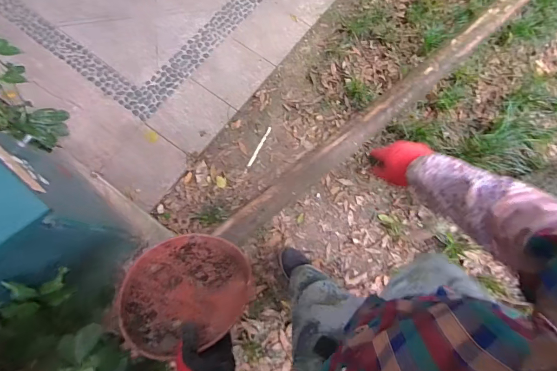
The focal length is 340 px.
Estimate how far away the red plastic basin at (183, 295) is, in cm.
67.9
